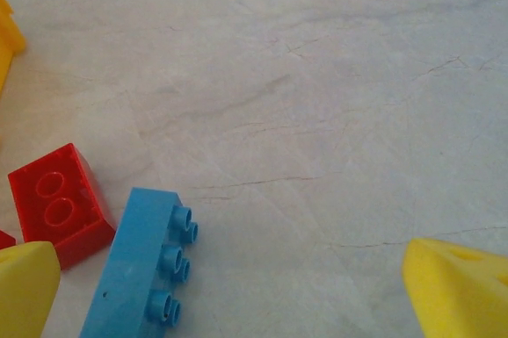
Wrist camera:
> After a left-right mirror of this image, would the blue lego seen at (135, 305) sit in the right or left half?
right
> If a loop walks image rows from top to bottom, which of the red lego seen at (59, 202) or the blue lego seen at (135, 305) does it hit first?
the red lego
